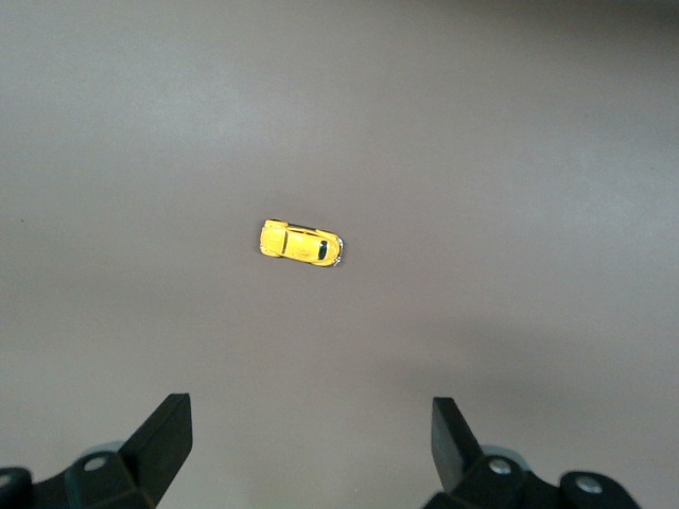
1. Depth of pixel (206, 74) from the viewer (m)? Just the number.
0.539
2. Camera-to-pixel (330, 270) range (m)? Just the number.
0.568
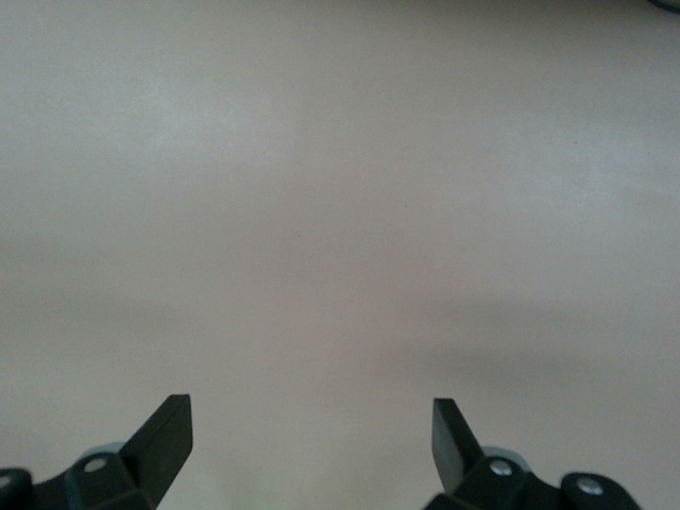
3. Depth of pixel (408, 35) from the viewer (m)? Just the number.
0.539
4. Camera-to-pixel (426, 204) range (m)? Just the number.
0.572
